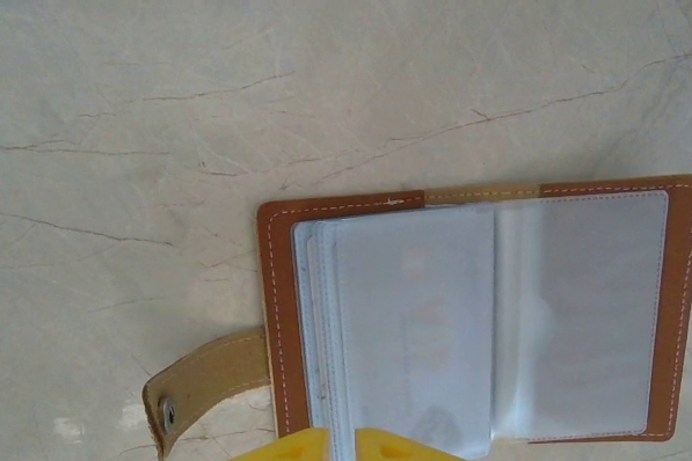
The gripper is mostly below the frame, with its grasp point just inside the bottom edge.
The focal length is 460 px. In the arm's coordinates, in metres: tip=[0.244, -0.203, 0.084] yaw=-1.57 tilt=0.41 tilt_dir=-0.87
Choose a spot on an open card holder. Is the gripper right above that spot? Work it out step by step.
Open card holder: pixel (285, 324)
Going straight down, the gripper lands at: (282, 352)
Gap right in the image: about 0.001 m
Gap up in the image: about 0.010 m
Image right, in the arm's axes = (cos(yaw), sin(yaw)) = (cos(-1.57), sin(-1.57)) = (0.001, -1.000)
Image up, in the arm's axes = (-sin(yaw), cos(yaw)) = (1.000, 0.001)
Move = gap right * image right + gap up * image up = 0.001 * (0.001, -1.000) + 0.010 * (1.000, 0.001) = (0.010, -0.001) m
Goal = tip + move = (0.244, -0.203) + (0.010, -0.001) = (0.254, -0.204) m
Distance to move = sqrt(0.010^2 + (-0.001)^2) = 0.010 m
Lined up (within 0.02 m)? 0.010 < 0.02, so yes
